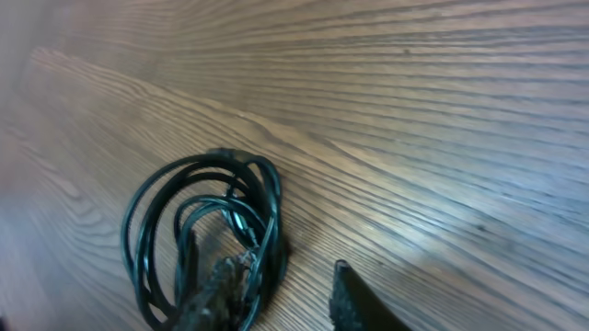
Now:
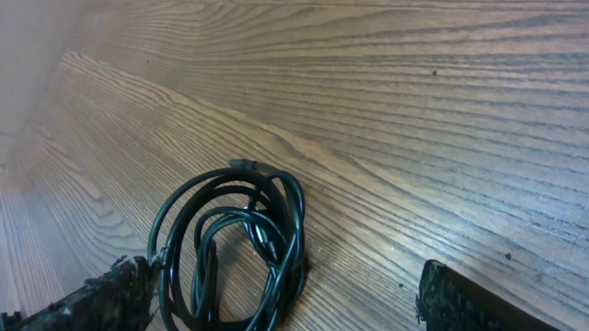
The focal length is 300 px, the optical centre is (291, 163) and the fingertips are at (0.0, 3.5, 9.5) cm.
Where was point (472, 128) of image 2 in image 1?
[444, 104]
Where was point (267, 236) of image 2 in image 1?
[247, 222]
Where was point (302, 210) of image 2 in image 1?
[279, 194]
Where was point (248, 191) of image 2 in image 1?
[226, 178]
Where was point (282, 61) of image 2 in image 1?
[256, 47]
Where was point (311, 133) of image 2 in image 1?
[288, 118]
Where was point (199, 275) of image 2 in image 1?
[180, 265]
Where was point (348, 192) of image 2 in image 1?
[326, 175]
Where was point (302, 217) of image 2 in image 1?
[279, 201]
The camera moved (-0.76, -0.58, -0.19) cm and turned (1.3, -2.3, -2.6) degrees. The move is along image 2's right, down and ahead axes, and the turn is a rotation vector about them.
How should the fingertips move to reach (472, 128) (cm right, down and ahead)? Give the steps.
Same point in image 1: (444, 104)
Lens distortion: small
Corrected for the turn = (444, 104) rotated by (-1.3, 2.3, 2.6) degrees = (461, 117)
Parallax in x = 461 - 472 = -11 px
Pixels from centre = 461 - 291 = 170 px
Depth = (focal length × move right - pixels from centre × move ahead) / parallax = (300 × (-0.76) - 170 × (-0.19)) / (-11) = (-228 - (-32.3)) / (-11) = -195.7 / (-11) = 17.8 cm
Right of the camera = (x - centre x) × depth / focal length = (472 - 291) × 17.8 / 300 = 10.7 cm
Down from the camera = (y - centre y) × depth / focal length = (128 - 163) × 17.8 / 300 = -2.1 cm
Offset = (right, down, depth) - fingertips = (10.7, -2.1, 17.8) - (0.0, 3.5, 9.5) = (10.7, -5.6, 8.3) cm
Between the fingers? no
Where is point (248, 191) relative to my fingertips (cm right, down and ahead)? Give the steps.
Same point in image 1: (226, 178)
Lens distortion: small, but the point shifts too little to triangulate reliably
Estimated depth ≈ 20.9 cm
Right of the camera = (x - centre x) × depth / focal length = (248 - 291) × 20.9 / 300 = -3.0 cm
Down from the camera = (y - centre y) × depth / focal length = (191 - 163) × 20.9 / 300 = 2.0 cm
Offset = (right, down, depth) - fingertips = (-3.0, 2.0, 20.9) - (0.0, 3.5, 9.5) = (-3.0, -1.5, 11.4) cm
Between the fingers? no
